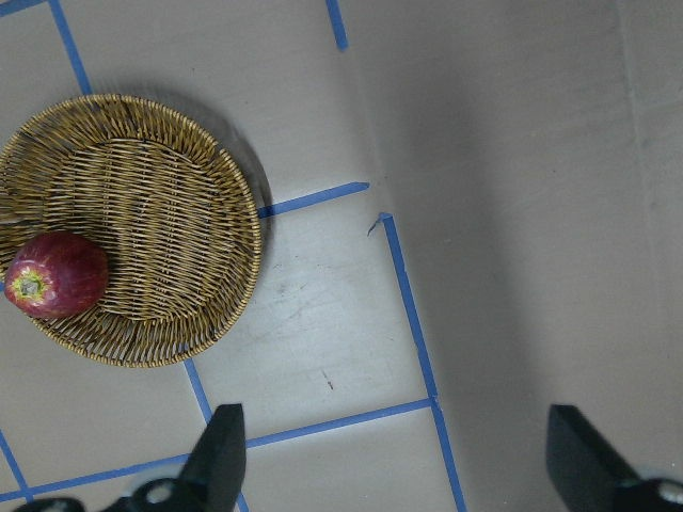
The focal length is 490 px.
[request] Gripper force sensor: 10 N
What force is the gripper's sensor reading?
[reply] The gripper force sensor reads 10 N.
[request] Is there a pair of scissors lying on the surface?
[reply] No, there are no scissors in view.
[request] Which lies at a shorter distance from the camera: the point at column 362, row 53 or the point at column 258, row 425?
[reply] It looks like the point at column 362, row 53 is nearer.
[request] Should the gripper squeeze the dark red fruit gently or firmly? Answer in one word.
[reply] Gently
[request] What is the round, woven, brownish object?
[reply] A wicker basket
